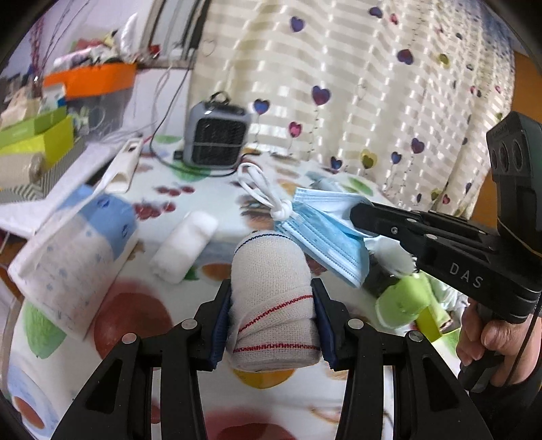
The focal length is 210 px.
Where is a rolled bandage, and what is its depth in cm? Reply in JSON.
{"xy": [273, 298], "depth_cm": 9.1}
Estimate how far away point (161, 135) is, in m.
0.48
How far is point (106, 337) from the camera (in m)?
0.12
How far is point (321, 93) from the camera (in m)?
0.53
